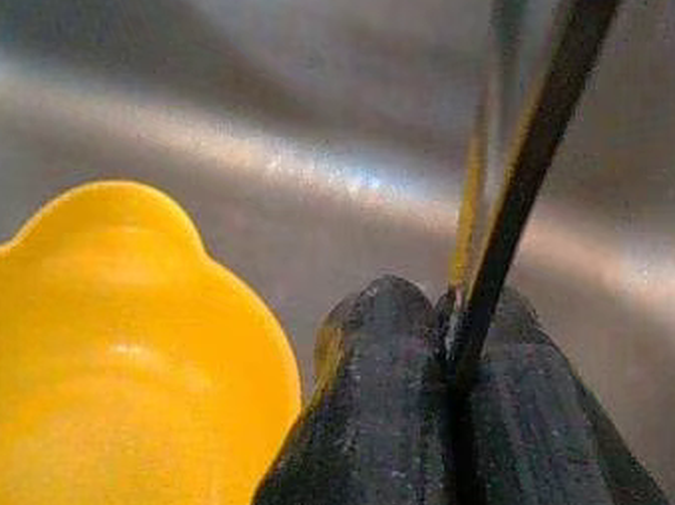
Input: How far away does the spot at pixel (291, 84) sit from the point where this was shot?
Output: about 277 mm
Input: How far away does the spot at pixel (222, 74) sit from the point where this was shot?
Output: about 282 mm
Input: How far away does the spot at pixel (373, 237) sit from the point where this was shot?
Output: about 288 mm
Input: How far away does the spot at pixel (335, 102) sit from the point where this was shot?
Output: about 278 mm
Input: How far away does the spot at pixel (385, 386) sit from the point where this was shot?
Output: about 67 mm
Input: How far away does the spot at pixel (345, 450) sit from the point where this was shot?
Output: about 62 mm
